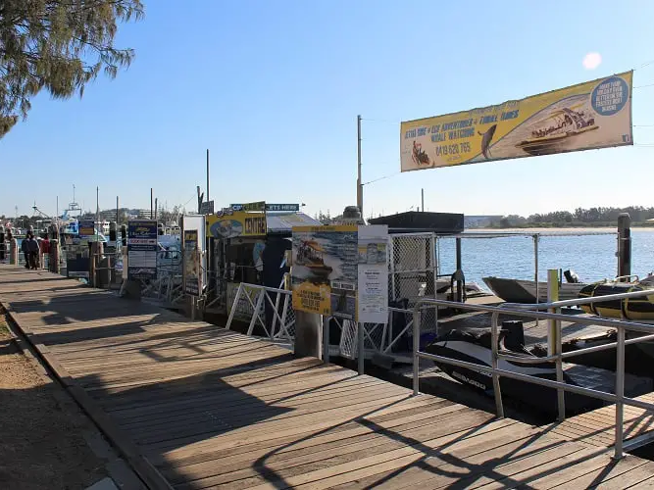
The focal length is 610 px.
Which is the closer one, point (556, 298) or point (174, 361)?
point (174, 361)

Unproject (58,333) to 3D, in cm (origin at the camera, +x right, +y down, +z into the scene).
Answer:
(-424, 140, 957)

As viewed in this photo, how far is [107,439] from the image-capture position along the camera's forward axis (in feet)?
16.1

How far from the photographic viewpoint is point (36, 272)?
22132mm

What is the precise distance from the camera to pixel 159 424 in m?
5.26

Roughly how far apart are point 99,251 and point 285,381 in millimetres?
14153

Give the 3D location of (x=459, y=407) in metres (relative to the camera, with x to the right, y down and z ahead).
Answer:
(1.26, 1.55, 5.78)

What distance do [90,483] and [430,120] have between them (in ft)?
45.1

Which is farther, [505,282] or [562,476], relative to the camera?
[505,282]

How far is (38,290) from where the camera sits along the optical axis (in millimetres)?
15970

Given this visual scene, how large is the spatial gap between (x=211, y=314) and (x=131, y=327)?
15.9 ft

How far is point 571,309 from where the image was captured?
15.7 metres

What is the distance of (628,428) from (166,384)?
457cm

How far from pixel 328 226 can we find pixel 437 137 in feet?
32.0

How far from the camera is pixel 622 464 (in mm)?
4279

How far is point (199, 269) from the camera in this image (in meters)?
12.5

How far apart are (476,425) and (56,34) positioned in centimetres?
620

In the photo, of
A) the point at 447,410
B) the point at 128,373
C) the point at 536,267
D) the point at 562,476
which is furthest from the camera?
the point at 536,267

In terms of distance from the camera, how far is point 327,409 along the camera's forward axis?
5.70 meters

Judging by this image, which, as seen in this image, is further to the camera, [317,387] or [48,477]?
[317,387]

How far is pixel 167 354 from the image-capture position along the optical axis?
8201 millimetres

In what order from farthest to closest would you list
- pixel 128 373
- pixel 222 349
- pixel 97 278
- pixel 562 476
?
1. pixel 97 278
2. pixel 222 349
3. pixel 128 373
4. pixel 562 476

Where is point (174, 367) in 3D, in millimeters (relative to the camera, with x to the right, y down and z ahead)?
(-1881, 1501, 7452)
